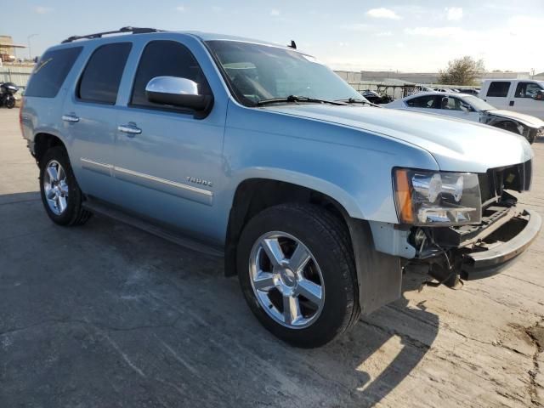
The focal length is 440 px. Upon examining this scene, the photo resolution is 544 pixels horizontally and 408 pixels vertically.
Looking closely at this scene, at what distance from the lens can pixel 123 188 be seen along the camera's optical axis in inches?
153

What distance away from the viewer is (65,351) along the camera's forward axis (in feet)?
8.78

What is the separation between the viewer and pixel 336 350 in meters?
2.78

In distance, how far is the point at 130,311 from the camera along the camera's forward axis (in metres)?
3.17

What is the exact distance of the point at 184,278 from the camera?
3.75m

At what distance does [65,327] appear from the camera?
9.63 ft

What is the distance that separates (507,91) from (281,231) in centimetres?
1720

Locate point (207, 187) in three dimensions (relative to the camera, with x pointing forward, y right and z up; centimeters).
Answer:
(307, -45, 12)

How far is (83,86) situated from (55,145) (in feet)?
3.33

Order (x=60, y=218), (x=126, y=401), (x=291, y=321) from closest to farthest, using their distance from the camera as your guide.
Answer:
(x=126, y=401) < (x=291, y=321) < (x=60, y=218)

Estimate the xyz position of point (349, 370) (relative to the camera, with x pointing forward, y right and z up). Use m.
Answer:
(2.60, 0.46, -0.98)

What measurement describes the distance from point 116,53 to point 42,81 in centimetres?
152

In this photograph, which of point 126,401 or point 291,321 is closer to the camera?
point 126,401

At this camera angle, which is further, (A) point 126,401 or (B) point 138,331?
(B) point 138,331

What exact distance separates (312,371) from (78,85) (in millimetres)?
3594

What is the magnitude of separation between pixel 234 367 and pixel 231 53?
7.28ft

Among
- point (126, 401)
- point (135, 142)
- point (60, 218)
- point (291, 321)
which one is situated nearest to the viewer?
point (126, 401)

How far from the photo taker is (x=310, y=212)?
2.56 m

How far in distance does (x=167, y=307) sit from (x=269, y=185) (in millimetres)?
1212

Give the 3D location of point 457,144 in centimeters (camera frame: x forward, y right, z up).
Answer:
(243, 103, 33)

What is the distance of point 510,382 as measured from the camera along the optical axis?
2.54 meters

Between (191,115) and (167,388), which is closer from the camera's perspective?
(167,388)

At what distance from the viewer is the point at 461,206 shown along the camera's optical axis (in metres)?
2.24
